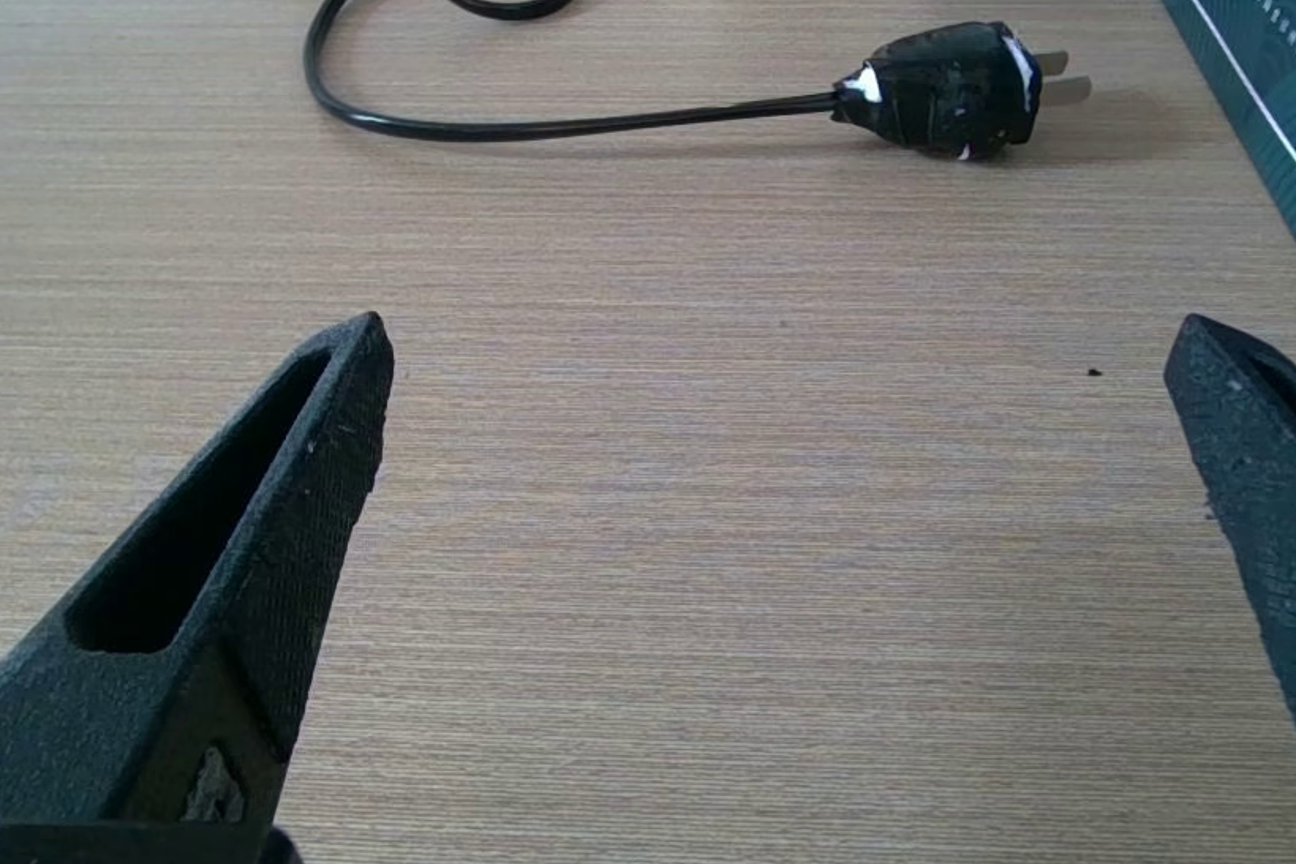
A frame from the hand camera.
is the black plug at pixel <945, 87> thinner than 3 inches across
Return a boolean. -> True
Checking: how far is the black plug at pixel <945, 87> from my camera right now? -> 8.8 inches
